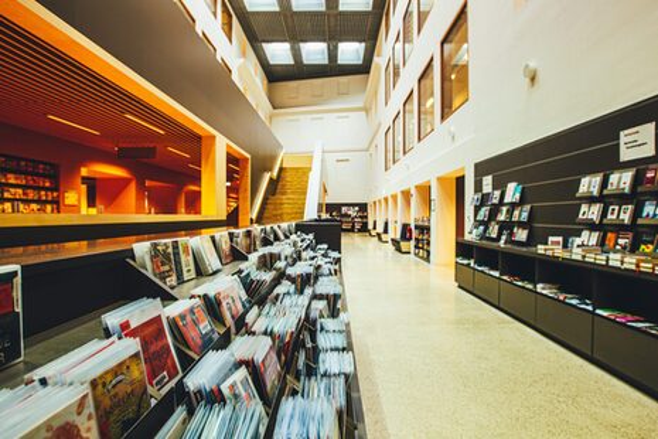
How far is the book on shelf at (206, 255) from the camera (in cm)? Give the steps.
Edges: (198, 236), (211, 274)
Actual size ≈ 22.0 cm
Size in pixels = √((211 - 198)² + (274 - 236)²) = 40 px
Focal length ≈ 300 px
Depth = focal length · actual size / size in pixels = 300 · 22.0 / 40 = 165.0 cm
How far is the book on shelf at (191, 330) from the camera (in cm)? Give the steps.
Edges: (175, 301), (202, 354)
Actual size ≈ 19.8 cm
Size in pixels = √((202 - 175)² + (354 - 301)²) = 59 px
Depth = focal length · actual size / size in pixels = 300 · 19.8 / 59 = 100.7 cm
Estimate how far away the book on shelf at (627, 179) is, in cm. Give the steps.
Edges: (629, 168), (624, 193)
Actual size ≈ 20.6 cm
Size in pixels = √((629 - 624)² + (193 - 168)²) = 25 px
Depth = focal length · actual size / size in pixels = 300 · 20.6 / 25 = 247.2 cm
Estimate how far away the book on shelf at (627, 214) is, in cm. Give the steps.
Edges: (626, 204), (626, 224)
Actual size ≈ 16.6 cm
Size in pixels = 224 - 204 = 20 px
Depth = focal length · actual size / size in pixels = 300 · 16.6 / 20 = 249.0 cm
